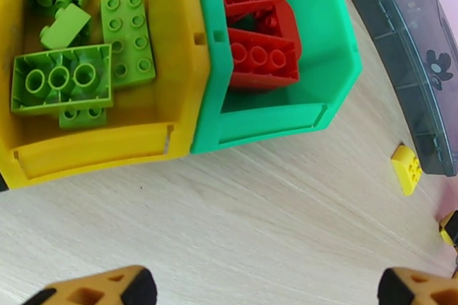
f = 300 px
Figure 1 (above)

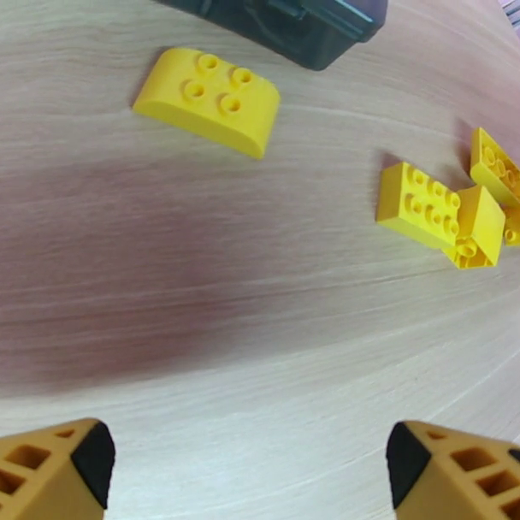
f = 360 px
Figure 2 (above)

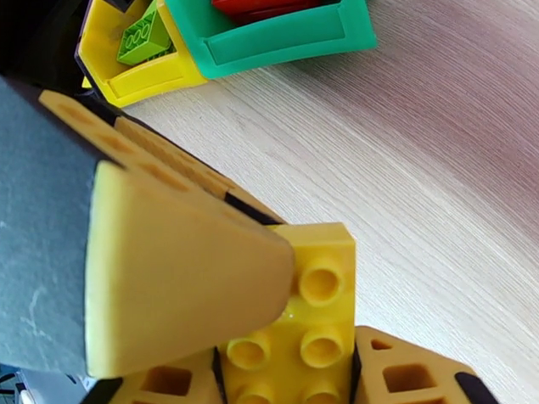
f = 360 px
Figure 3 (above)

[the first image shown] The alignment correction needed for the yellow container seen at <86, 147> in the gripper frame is 95mm left and 20mm up.
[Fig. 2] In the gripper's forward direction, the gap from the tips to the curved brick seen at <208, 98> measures 93mm.
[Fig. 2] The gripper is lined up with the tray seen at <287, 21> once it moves 17mm right and 122mm up.
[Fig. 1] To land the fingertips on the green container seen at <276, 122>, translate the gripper 6mm right, 0mm up and 131mm forward.
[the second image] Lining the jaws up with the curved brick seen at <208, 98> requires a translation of 18mm left and 83mm up.
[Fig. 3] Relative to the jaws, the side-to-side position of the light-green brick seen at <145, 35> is 118mm left.
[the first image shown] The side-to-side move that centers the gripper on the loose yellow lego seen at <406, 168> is 178mm right.
